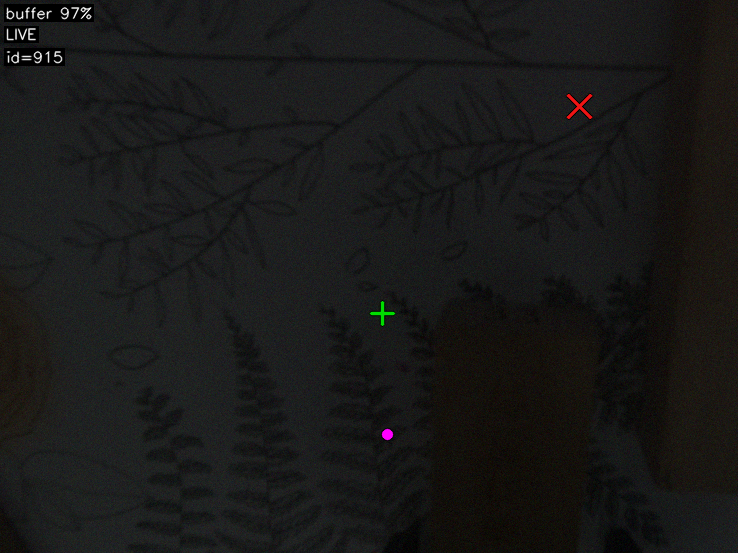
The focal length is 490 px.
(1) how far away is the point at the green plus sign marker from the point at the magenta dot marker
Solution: 23 mm.
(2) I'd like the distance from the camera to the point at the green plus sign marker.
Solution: 92 mm.
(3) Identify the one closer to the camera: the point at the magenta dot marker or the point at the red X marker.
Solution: The point at the red X marker.
